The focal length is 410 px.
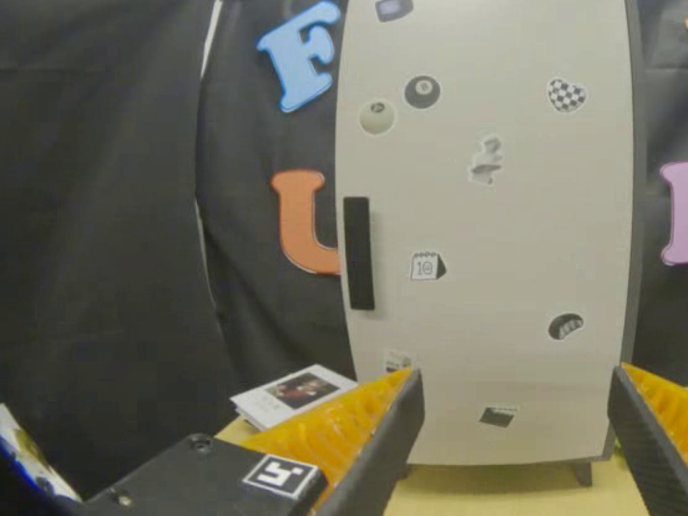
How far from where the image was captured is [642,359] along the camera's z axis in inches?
33.55

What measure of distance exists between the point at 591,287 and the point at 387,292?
23.3 centimetres

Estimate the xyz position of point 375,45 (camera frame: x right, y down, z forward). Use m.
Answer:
(0.015, -0.273, 0.411)

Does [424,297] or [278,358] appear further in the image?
[278,358]

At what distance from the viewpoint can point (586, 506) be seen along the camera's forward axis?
1.443 feet

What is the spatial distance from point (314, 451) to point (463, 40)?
1.472 feet

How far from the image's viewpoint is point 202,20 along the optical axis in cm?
116.1

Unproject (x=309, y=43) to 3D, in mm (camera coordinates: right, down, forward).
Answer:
(-173, -748, 1133)

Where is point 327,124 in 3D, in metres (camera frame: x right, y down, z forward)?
(-0.071, -0.435, 1.141)

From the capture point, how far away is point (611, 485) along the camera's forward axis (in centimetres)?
47.0

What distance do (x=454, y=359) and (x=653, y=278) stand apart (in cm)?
70.1

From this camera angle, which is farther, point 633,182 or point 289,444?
point 633,182

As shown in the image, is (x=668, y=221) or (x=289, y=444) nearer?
(x=289, y=444)

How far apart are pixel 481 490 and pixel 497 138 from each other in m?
0.626

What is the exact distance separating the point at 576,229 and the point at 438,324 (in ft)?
0.656

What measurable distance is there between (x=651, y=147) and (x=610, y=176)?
59.3 cm

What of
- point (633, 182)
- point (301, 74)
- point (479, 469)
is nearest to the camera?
point (633, 182)

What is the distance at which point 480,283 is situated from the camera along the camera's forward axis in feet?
1.425

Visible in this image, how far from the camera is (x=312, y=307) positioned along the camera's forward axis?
1226 mm

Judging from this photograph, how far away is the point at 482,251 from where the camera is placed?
0.426m

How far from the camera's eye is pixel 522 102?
14.65 inches

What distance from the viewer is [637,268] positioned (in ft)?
1.190

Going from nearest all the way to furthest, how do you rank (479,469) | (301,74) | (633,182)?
1. (633,182)
2. (479,469)
3. (301,74)
